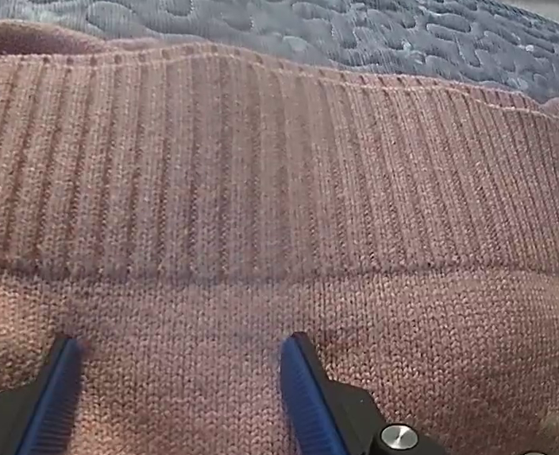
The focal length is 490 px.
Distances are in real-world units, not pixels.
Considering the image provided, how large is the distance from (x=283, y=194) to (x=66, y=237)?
6.4 cm

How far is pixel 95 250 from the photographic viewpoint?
0.394 feet

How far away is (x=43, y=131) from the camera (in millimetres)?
129

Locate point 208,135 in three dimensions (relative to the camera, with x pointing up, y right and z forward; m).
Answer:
(0.028, -0.021, 0.145)

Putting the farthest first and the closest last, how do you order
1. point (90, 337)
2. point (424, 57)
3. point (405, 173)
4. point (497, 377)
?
point (424, 57) → point (405, 173) → point (497, 377) → point (90, 337)

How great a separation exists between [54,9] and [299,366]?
0.195 meters

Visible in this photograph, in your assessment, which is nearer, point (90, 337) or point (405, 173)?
point (90, 337)

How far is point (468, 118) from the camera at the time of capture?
0.605 ft

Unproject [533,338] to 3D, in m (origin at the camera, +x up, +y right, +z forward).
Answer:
(-0.036, 0.086, 0.144)

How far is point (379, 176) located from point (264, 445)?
0.090 m

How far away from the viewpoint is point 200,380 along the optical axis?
116mm

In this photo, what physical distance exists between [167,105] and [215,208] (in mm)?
37

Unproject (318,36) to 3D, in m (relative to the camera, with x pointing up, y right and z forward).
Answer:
(0.108, 0.025, 0.266)

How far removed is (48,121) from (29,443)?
97mm

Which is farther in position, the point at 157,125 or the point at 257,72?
the point at 257,72

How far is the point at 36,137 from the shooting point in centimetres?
12.8

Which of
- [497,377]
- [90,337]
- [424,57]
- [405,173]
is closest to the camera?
[90,337]

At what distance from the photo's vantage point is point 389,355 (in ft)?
0.420

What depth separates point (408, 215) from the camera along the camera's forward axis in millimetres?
153

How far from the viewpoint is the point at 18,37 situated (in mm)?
156

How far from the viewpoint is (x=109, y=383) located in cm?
10.9

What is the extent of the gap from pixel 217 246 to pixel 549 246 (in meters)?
0.131

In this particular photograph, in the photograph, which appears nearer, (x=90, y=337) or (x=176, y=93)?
(x=90, y=337)
